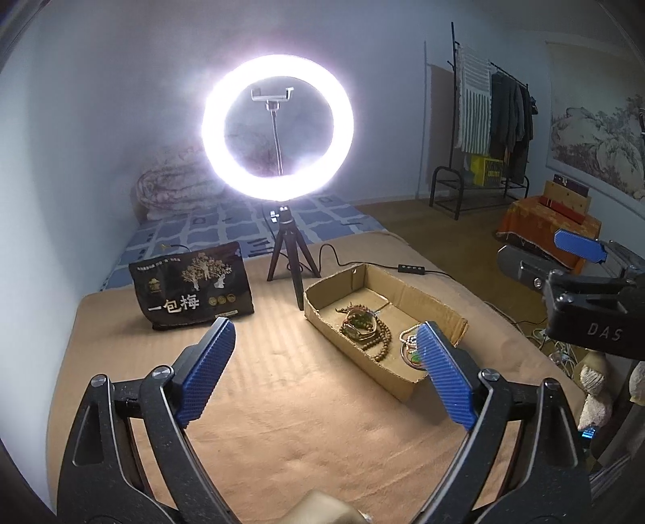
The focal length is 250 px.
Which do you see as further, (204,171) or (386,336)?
(204,171)

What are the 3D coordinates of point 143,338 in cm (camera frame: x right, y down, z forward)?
(-36.6, 17.2, 38.8)

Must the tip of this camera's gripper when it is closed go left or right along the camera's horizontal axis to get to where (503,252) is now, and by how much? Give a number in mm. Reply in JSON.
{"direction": "right", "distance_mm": 111}

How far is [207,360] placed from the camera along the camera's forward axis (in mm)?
84

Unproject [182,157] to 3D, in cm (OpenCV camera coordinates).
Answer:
(-64.1, -43.9, 94.0)

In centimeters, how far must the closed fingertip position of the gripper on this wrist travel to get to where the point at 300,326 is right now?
33.9

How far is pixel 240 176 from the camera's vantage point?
395 mm

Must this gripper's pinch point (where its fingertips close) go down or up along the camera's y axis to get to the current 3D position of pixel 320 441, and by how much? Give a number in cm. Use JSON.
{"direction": "down", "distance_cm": 21.0}

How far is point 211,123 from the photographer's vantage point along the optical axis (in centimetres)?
32.8

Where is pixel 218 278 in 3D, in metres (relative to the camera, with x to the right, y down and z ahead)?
(-0.197, 0.045, 0.438)

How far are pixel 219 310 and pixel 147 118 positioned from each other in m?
1.39

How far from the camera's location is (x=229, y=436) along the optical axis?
25.3 centimetres

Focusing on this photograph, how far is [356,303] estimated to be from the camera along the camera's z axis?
0.49 metres

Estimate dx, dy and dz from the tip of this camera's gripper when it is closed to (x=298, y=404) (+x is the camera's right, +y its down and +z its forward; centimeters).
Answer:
(-3.5, 18.1, 17.7)

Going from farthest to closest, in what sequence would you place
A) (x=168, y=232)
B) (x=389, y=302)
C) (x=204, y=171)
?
1. (x=204, y=171)
2. (x=168, y=232)
3. (x=389, y=302)

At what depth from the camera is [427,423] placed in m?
0.27

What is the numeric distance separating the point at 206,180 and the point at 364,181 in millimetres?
1278

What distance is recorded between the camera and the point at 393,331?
0.42m

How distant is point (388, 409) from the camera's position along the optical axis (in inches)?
11.59

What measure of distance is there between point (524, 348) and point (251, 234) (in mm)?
856

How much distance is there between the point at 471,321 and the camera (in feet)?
1.43

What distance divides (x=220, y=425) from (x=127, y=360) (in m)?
0.24

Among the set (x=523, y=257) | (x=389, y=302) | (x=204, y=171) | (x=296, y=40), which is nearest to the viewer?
(x=523, y=257)

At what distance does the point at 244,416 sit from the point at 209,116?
454mm

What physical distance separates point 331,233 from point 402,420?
629 mm

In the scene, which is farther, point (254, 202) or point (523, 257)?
point (254, 202)

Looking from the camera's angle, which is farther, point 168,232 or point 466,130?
point 466,130
